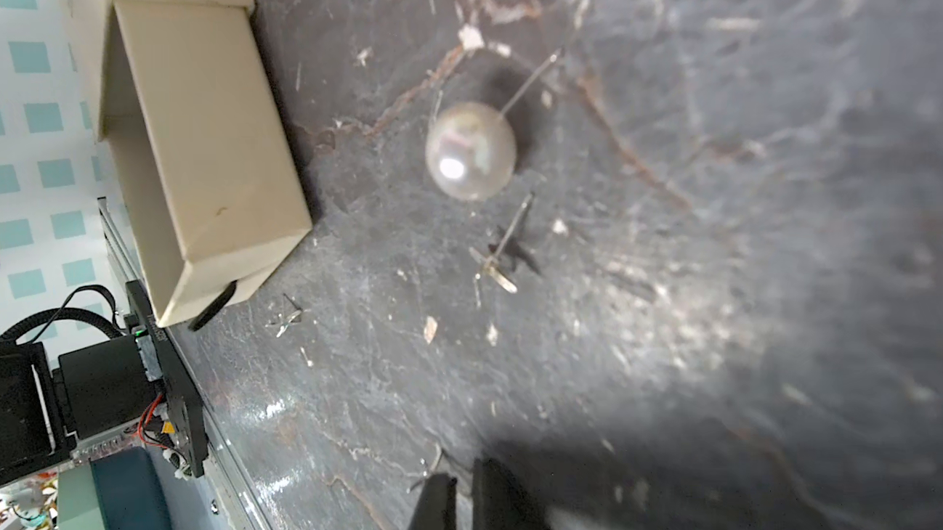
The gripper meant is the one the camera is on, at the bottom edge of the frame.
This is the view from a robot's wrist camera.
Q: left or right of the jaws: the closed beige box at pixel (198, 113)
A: Left
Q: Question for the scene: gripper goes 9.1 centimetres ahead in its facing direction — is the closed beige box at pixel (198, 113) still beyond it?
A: Nope
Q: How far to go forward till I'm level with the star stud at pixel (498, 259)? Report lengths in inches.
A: Roughly 0.4 inches
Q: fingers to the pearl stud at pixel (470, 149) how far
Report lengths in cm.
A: Roughly 6.7 centimetres
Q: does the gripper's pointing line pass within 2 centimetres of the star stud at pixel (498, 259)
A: Nope
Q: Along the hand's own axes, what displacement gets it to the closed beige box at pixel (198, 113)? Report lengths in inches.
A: Left 2.6 inches, up 2.3 inches, forward 2.2 inches
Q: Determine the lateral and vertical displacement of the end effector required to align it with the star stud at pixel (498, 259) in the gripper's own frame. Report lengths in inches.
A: Right 0.2 inches, up 1.9 inches
